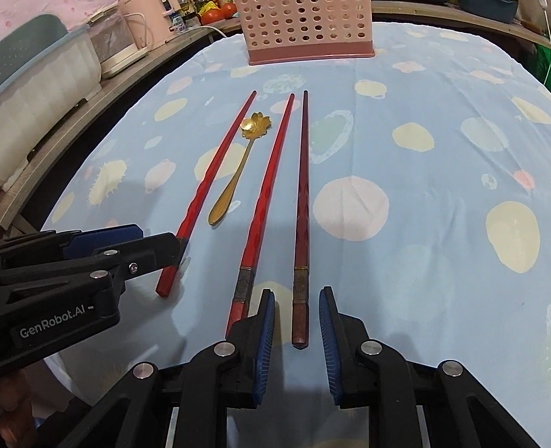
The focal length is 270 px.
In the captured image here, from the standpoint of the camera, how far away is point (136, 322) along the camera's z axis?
0.471 ft

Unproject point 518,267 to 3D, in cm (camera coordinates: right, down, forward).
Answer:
(13.4, 2.3, 10.2)

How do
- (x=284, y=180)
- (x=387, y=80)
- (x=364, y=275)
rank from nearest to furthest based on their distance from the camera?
1. (x=364, y=275)
2. (x=284, y=180)
3. (x=387, y=80)

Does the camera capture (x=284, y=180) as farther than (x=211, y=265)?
Yes

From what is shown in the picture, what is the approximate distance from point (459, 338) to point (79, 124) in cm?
55.4

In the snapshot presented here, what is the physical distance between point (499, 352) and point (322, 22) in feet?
1.27

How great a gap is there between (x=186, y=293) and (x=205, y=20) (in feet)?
3.37

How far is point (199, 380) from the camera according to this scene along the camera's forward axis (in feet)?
0.20

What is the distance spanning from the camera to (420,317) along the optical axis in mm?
107

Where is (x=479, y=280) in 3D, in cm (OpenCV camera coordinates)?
(10.5, 2.9, 10.7)

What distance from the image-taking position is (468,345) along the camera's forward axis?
0.298ft

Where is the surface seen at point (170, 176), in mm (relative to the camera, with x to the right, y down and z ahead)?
(-94, -42, 223)

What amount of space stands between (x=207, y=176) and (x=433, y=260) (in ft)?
0.55

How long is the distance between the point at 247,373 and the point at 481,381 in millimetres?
104

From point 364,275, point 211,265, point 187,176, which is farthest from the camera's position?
point 187,176

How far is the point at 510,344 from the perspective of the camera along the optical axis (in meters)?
0.08

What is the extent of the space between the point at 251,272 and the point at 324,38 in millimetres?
327

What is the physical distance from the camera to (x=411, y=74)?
24.1 cm

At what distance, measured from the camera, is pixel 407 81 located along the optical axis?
0.762 feet

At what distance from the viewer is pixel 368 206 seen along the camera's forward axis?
153 millimetres

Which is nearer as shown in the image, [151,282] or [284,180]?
[151,282]

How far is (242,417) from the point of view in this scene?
0.324 ft

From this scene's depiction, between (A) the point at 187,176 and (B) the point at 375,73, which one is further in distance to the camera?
(B) the point at 375,73
